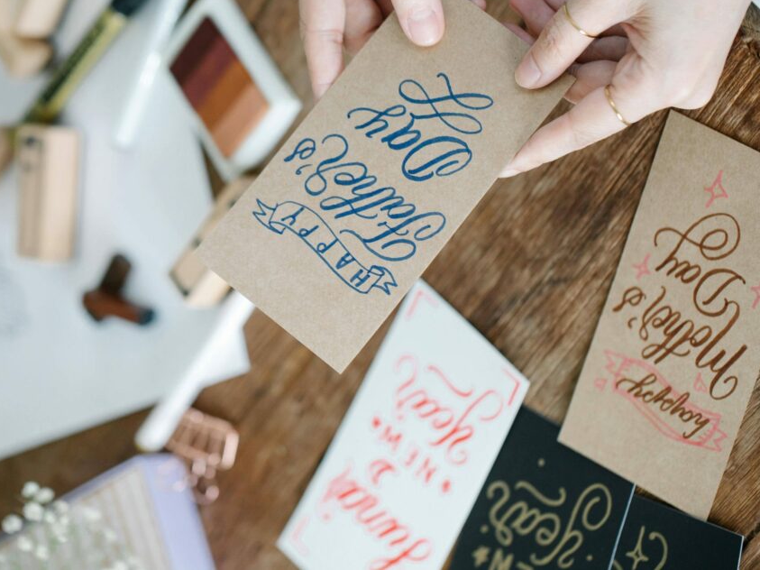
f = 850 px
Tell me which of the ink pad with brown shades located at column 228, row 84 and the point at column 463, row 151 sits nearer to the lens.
point at column 463, row 151
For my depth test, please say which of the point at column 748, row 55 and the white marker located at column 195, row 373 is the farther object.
white marker located at column 195, row 373
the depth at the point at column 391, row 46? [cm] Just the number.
28.7
